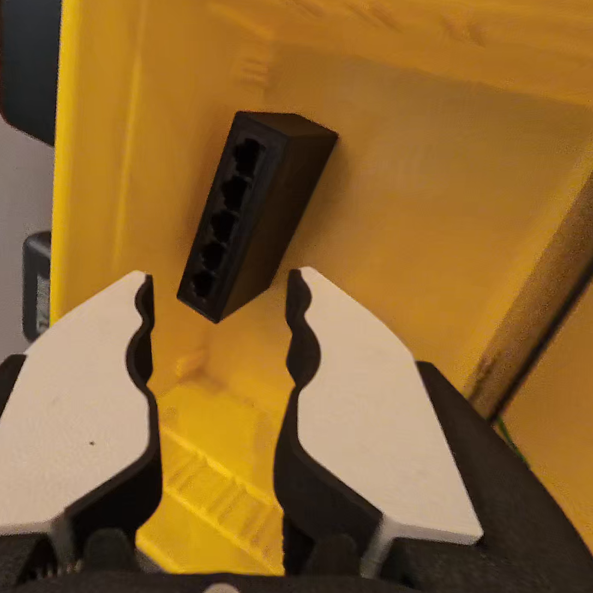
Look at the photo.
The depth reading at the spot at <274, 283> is 230 mm.
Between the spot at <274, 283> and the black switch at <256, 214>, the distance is 68 mm.
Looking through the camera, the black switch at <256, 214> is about 167 mm away.
